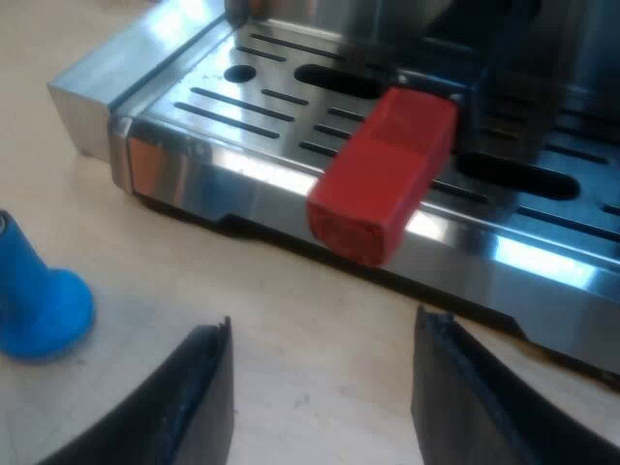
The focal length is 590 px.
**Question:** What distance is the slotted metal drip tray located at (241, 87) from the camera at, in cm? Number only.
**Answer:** 34.2

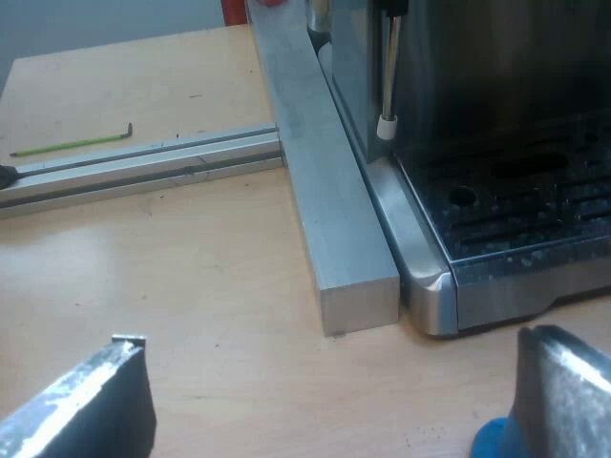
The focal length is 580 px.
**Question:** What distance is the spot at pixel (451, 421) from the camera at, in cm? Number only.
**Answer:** 34.3

